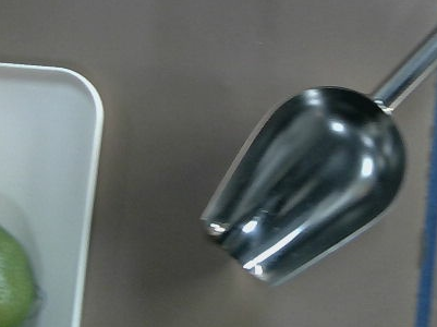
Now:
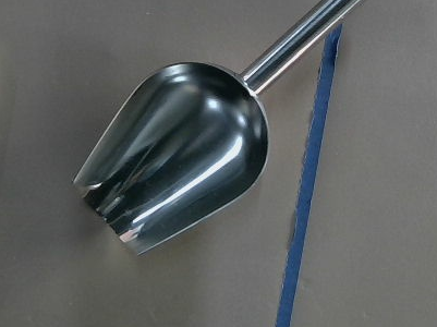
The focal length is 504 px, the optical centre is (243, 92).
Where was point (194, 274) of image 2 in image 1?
[326, 302]
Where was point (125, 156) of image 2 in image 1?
[254, 189]
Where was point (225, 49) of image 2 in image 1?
[337, 72]
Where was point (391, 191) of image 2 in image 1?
out of view
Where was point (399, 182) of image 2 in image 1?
out of view
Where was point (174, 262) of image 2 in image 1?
[305, 291]
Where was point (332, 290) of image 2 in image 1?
out of view
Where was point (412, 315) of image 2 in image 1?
out of view
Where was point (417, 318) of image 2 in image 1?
out of view
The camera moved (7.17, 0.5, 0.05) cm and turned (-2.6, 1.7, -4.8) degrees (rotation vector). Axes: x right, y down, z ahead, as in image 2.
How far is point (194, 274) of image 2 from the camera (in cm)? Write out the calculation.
In image 1: (326, 302)
Lens distortion: small
With the camera's turn undone = (326, 302) rotated by (2.6, -1.7, 4.8) degrees = (293, 280)
Disparity in x = 293 - 194 = 99 px
Pixels from centre = 293 - 243 = 50 px
Depth = (focal length * move right - pixels from centre * move ahead) / disparity = (504 * 7.17 - 50 * 0.05) / 99 = (3613.68 - 2.5) / 99 = 3611.18 / 99 = 36.5 cm
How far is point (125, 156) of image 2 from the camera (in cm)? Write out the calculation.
In image 1: (254, 189)
Lens distortion: small
With the camera's turn undone = (254, 189) rotated by (2.6, -1.7, 4.8) degrees = (232, 165)
Disparity in x = 232 - 125 = 107 px
Pixels from centre = 232 - 243 = -11 px
Depth = (focal length * move right - pixels from centre * move ahead) / disparity = (504 * 7.17 - (-11) * 0.05) / 107 = (3613.68 - (-0.55)) / 107 = 3614.23 / 107 = 33.8 cm
